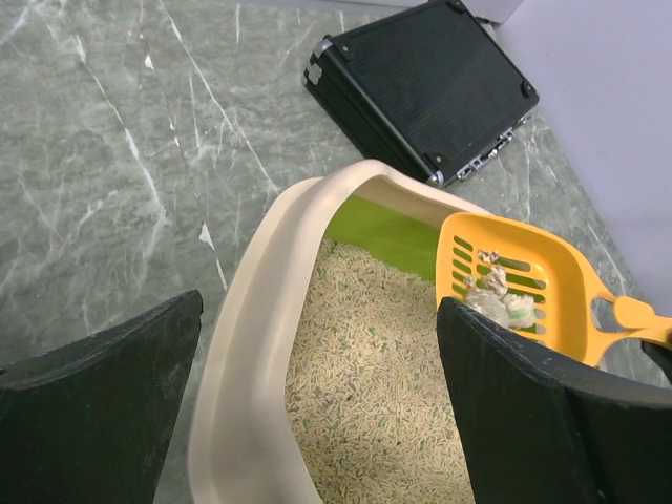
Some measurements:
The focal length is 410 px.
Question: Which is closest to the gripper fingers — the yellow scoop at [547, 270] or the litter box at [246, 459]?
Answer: litter box

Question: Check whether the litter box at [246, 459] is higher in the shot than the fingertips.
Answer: no

